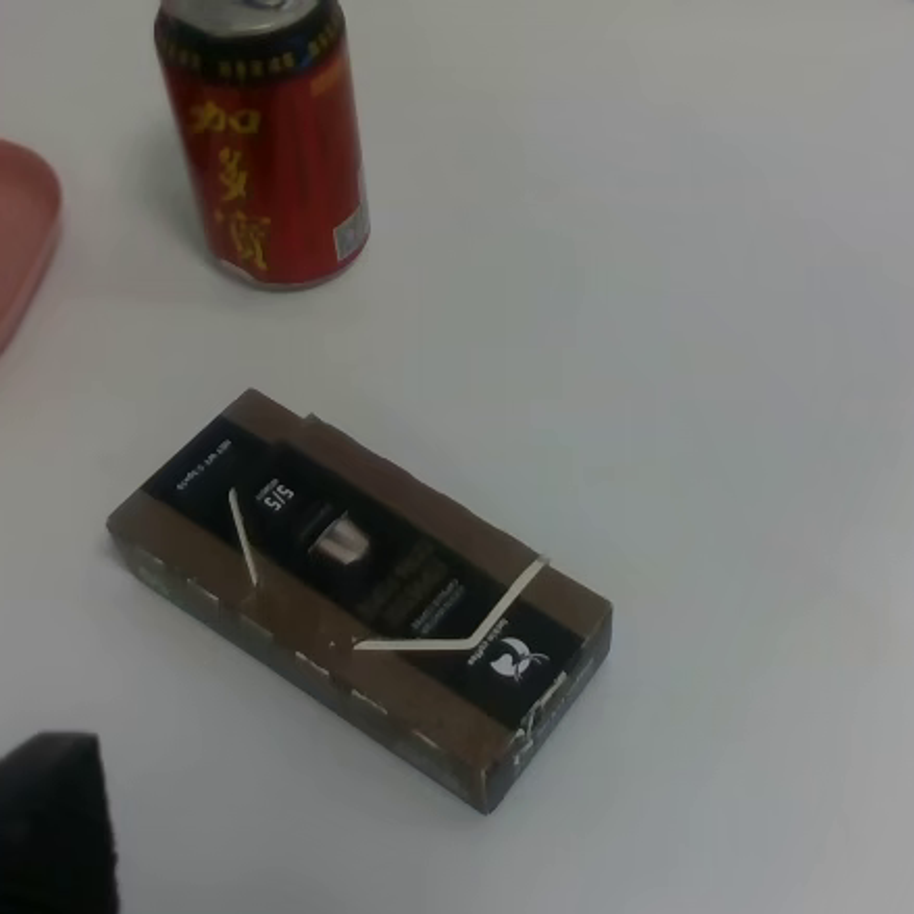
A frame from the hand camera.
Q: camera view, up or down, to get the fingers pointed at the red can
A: Up
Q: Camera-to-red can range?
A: 42.0 centimeters
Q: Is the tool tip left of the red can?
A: Nope
